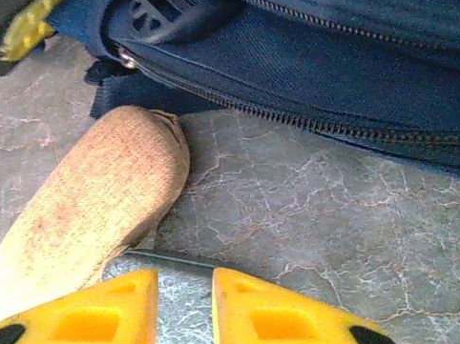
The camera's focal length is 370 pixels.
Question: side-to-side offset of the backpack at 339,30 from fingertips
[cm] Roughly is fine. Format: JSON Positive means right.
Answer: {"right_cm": 4}

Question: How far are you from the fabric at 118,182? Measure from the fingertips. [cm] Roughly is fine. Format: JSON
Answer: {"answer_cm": 8}

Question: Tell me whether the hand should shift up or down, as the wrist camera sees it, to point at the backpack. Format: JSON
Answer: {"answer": "up"}

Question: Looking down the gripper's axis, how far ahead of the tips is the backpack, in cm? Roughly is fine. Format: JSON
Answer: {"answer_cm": 3}

